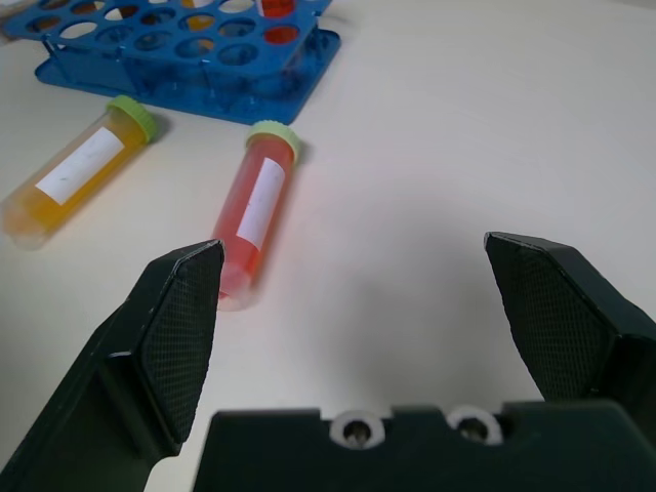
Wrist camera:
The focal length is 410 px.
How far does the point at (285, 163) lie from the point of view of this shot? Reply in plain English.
The estimated depth of the point at (285, 163) from the camera is 0.25 m.

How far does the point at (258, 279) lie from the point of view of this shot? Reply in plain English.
The estimated depth of the point at (258, 279) from the camera is 0.22 m.

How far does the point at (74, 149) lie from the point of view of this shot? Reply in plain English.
The estimated depth of the point at (74, 149) from the camera is 0.25 m.

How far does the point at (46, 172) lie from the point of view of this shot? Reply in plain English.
The estimated depth of the point at (46, 172) from the camera is 0.24 m.

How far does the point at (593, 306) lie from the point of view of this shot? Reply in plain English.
The estimated depth of the point at (593, 306) from the camera is 0.06 m.

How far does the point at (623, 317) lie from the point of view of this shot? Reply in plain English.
The estimated depth of the point at (623, 317) from the camera is 0.06 m.

